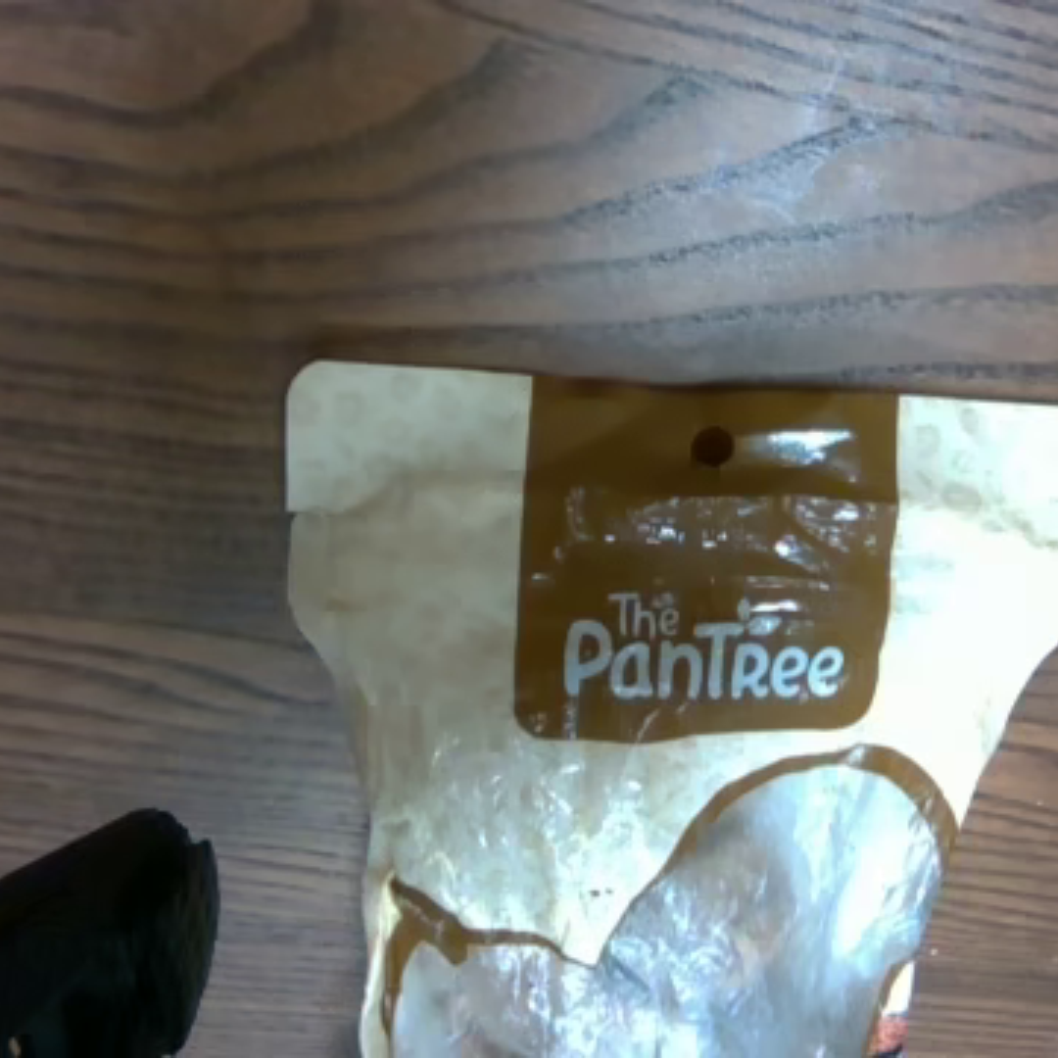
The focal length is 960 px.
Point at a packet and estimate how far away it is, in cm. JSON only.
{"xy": [686, 606], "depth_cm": 17.3}
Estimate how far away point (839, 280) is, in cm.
18.5
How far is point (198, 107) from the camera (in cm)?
16.4
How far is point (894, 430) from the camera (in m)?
0.18
